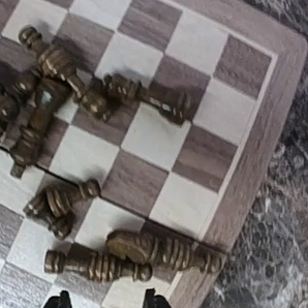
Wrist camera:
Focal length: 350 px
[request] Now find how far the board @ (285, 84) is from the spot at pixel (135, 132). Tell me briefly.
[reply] The distance is about 0.098 m.
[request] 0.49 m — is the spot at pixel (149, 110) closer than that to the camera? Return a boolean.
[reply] True
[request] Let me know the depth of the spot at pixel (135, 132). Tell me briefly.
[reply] Maybe 0.195 m.
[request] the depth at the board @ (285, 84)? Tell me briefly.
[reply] It's 0.207 m away.
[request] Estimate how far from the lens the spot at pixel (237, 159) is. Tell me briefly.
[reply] Somewhere near 0.202 m.
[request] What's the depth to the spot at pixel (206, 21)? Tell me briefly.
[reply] About 0.201 m.
